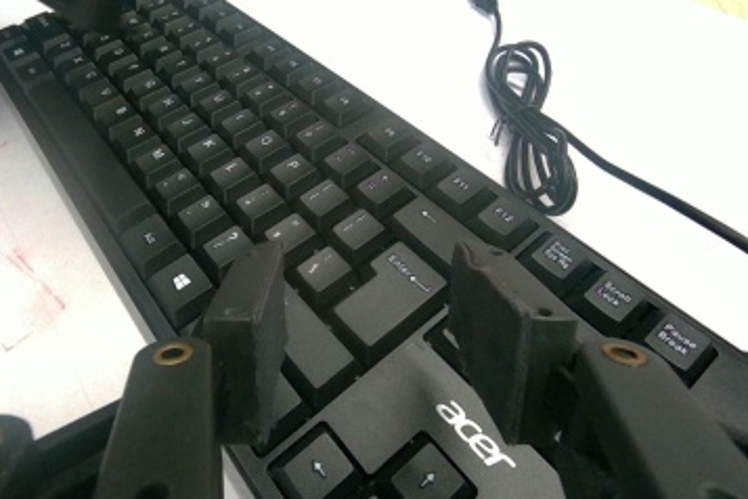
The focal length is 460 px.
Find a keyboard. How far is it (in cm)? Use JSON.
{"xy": [218, 147], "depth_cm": 18.5}
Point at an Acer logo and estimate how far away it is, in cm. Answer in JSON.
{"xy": [468, 430], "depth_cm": 11.9}
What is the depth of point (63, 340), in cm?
15.8
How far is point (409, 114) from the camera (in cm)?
22.4
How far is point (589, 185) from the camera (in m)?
0.191
